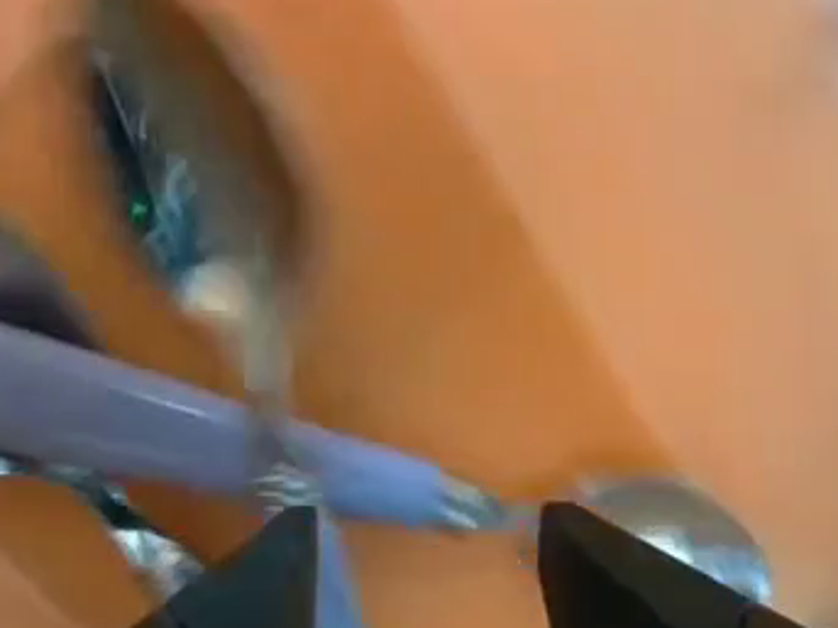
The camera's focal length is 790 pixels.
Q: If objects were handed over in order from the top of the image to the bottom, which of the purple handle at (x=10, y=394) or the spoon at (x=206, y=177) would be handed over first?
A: the spoon
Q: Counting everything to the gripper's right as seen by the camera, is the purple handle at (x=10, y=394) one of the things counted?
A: no
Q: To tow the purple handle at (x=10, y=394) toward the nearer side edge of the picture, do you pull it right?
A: no
